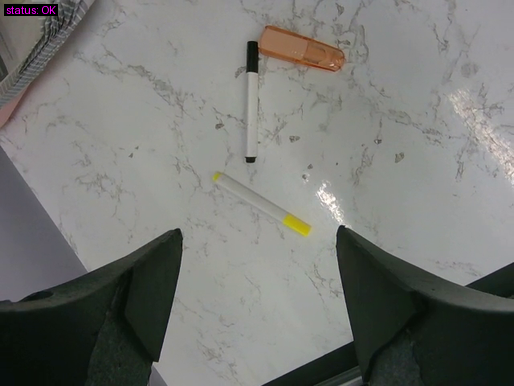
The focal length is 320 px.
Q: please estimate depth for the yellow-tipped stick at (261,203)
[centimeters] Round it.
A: around 35 cm
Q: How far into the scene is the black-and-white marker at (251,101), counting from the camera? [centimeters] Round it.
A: around 33 cm
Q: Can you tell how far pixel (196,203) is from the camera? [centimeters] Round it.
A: around 38 cm
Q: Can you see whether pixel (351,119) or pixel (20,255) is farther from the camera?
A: pixel (20,255)
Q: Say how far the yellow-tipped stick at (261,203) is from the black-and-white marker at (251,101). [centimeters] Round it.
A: around 11 cm
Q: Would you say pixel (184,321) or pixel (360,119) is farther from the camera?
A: pixel (184,321)
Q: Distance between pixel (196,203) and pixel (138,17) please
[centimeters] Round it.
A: around 22 cm
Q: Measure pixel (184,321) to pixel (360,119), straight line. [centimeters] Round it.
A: around 33 cm
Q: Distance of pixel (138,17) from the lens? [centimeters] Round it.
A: around 36 cm
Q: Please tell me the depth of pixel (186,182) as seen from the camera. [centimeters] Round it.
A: around 37 cm
